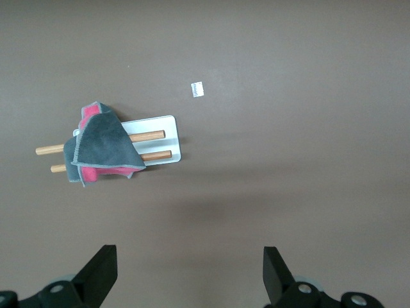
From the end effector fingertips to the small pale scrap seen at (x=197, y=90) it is 43.5 cm.
